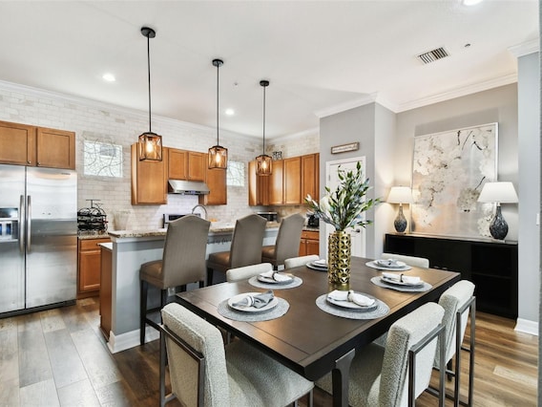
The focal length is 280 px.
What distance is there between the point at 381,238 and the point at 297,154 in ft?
9.09

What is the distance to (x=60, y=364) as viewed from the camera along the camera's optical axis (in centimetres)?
224

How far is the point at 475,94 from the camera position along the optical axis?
3802mm

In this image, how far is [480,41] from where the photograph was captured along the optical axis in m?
2.80

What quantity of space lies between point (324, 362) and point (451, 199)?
3.81m

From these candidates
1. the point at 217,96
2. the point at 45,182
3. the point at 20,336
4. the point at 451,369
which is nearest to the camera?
the point at 451,369

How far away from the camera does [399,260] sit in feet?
8.57

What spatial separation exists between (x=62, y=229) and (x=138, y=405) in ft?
8.90

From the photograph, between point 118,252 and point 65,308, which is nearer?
point 118,252

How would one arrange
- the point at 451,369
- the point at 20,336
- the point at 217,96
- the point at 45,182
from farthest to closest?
the point at 217,96, the point at 45,182, the point at 20,336, the point at 451,369

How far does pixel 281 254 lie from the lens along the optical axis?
10.2ft

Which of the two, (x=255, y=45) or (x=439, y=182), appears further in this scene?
(x=439, y=182)

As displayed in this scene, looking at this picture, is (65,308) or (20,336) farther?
(65,308)

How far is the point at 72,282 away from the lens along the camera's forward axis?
12.0 feet

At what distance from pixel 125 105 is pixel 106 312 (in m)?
3.26

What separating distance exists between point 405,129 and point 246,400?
4.49 metres

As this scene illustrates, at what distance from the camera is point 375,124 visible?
415 centimetres

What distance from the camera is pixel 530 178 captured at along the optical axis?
2.87 meters

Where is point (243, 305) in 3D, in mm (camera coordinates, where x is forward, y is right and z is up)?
(1373, -132, -496)

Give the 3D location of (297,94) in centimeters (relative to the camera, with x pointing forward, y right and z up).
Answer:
(410, 38, 159)

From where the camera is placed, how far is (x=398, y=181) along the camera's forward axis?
14.9 ft

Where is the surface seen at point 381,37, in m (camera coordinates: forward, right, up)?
(2.74, 1.07, 1.61)

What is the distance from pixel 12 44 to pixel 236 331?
3651 mm
